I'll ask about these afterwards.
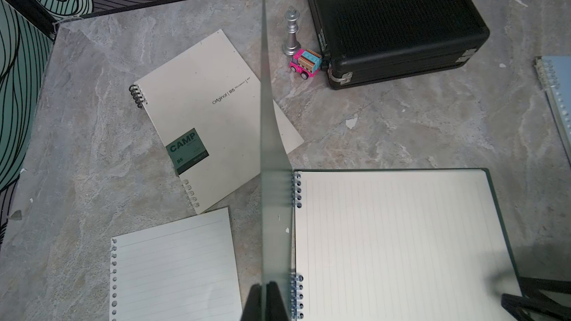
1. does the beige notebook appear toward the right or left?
left
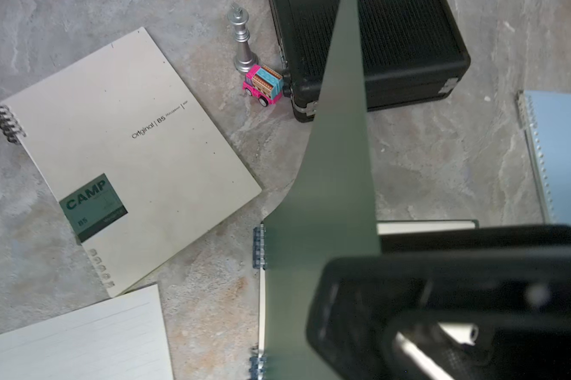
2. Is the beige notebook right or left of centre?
left
